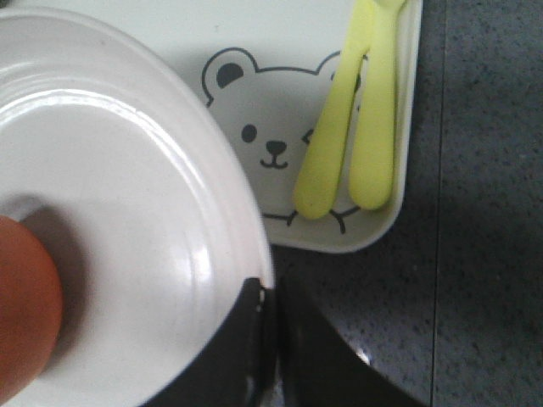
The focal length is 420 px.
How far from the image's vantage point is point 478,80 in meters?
0.23

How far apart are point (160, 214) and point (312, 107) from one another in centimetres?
13.2

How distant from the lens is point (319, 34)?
24.8cm

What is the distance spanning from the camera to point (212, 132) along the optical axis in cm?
11.9

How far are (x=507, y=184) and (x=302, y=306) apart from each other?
0.17m

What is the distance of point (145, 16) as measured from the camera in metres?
0.28

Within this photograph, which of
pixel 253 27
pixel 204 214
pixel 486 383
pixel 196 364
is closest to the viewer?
pixel 196 364

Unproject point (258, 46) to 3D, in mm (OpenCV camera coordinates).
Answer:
(-6, -90, 256)

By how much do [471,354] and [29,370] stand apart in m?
0.19

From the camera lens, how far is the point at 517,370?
0.20 meters

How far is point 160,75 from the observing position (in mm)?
118

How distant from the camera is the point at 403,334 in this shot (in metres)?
0.22

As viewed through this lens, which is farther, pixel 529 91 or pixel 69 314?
pixel 529 91

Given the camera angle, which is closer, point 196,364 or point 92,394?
point 196,364

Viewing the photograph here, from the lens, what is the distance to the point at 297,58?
24.9cm

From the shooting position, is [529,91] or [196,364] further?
[529,91]

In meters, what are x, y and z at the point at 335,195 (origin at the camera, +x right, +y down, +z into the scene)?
(0.036, 0.001, 0.227)

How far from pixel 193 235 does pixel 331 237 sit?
4.19 inches

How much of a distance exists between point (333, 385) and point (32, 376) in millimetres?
118

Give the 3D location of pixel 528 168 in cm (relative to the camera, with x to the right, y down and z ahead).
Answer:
(13.2, -1.3, 21.4)

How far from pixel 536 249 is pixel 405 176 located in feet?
0.23

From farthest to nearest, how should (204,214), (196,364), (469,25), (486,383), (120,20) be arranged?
(120,20) > (469,25) > (486,383) > (204,214) > (196,364)

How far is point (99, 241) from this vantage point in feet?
0.48
